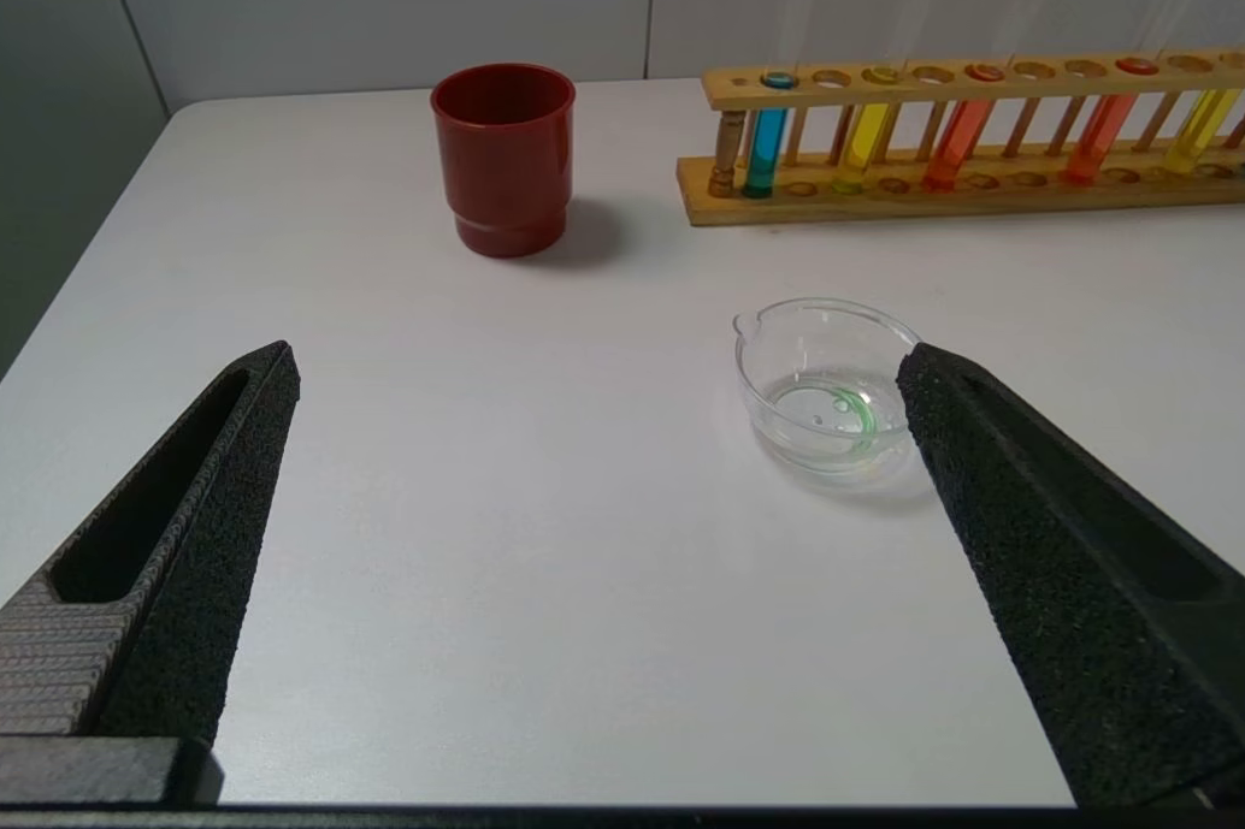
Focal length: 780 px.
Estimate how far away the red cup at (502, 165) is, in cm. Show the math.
Real span ≈ 11.6 cm
Edges: (502, 64), (502, 256)
Span in the image = 256 − 64 = 192 px
Distance = focal length × real span ÷ span in the image = 780 × 11.6 ÷ 192 = 47.1 cm
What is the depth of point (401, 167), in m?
0.55
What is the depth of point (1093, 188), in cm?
48.6
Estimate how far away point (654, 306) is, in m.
0.44
